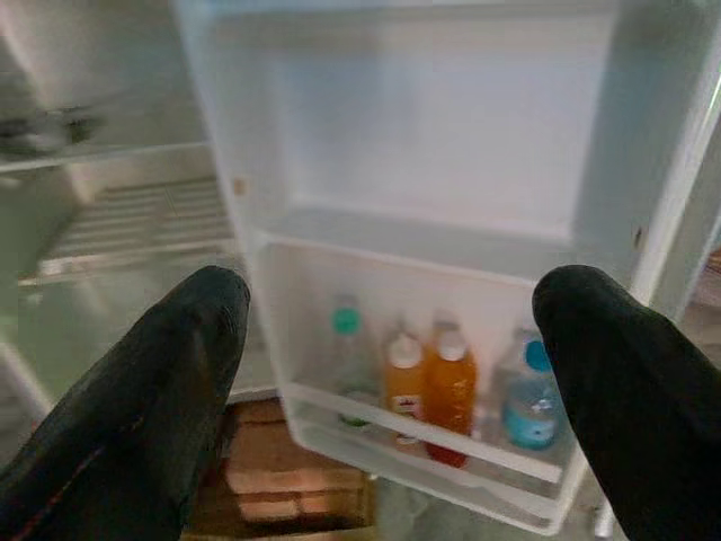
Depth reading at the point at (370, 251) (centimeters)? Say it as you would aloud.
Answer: Thirty-nine centimetres
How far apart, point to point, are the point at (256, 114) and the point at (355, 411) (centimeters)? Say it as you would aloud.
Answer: Thirty-five centimetres
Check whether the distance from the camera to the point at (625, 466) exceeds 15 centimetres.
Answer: No
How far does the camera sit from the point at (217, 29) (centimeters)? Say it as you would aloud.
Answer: Thirty-four centimetres
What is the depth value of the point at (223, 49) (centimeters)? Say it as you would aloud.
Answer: Thirty-five centimetres
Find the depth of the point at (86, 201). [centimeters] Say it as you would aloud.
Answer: Eighty-eight centimetres
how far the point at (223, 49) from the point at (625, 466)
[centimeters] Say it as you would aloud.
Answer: Thirty-eight centimetres
